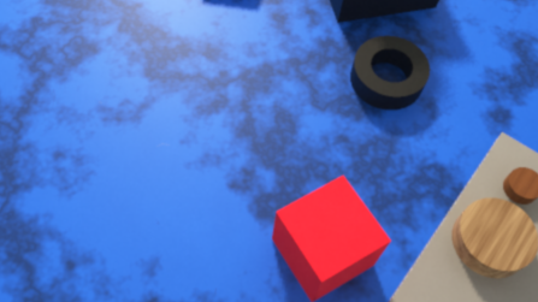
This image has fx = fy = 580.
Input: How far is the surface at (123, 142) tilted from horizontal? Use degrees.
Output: 0 degrees.
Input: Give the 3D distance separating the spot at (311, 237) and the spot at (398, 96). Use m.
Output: 0.144 metres.
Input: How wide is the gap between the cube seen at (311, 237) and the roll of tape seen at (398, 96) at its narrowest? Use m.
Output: 0.090 metres.
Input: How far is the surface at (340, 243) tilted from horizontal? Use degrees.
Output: 0 degrees.
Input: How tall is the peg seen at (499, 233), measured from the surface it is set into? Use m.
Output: 0.017 metres.
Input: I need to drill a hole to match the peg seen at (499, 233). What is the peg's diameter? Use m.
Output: 0.049 metres.
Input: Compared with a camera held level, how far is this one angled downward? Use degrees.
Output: 62 degrees.
